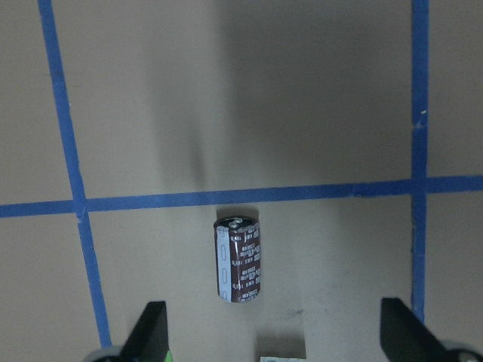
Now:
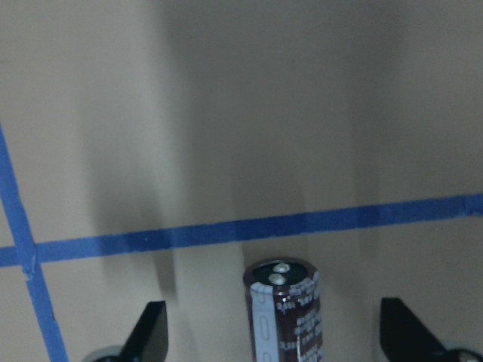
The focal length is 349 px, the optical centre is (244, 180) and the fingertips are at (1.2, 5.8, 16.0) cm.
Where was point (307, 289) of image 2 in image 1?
[249, 230]
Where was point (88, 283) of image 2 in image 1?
[117, 227]
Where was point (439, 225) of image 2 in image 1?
[336, 201]
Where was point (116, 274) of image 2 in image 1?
[136, 223]
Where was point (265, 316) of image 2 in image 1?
[224, 245]
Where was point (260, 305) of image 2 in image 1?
[221, 238]
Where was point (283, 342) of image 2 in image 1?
[233, 260]
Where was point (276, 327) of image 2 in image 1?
[230, 252]
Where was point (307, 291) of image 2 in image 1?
[249, 231]
